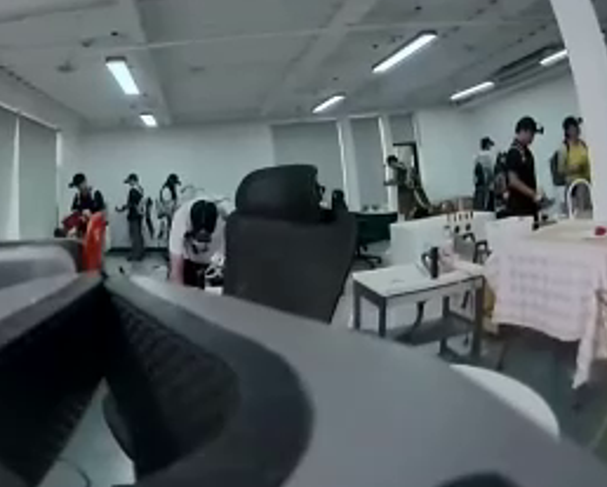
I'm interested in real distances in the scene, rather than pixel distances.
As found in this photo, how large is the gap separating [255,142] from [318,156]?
90.1 cm

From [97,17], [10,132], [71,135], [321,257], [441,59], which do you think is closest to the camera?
[321,257]

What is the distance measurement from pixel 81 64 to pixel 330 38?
8.651 feet

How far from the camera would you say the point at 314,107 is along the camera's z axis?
189.88 inches

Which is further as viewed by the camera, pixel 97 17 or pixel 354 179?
pixel 354 179

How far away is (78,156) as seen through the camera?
164.36 inches

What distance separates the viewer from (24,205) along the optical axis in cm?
380.5

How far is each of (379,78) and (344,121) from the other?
784 mm

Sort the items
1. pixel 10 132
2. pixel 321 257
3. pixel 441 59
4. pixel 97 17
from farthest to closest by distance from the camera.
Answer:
pixel 441 59, pixel 10 132, pixel 97 17, pixel 321 257

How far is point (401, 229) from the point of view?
484.2 centimetres

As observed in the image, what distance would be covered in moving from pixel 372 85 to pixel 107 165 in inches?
155.49

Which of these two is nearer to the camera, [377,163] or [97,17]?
[97,17]

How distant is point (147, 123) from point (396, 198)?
3764 mm

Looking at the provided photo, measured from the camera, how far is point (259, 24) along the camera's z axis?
2978 millimetres

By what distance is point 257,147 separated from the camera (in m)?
4.88

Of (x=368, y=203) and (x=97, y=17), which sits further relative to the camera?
(x=368, y=203)

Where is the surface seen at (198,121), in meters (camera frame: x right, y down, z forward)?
(-1.331, -1.612, 4.576)

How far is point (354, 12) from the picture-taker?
2744 millimetres

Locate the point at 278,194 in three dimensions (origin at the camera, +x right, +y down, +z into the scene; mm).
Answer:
(-71, -148, 1147)

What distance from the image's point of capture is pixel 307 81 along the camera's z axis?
4.45 metres

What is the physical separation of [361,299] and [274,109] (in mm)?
3202

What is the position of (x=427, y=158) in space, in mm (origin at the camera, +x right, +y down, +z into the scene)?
(1917, -1163, 5832)

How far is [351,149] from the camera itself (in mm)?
5277
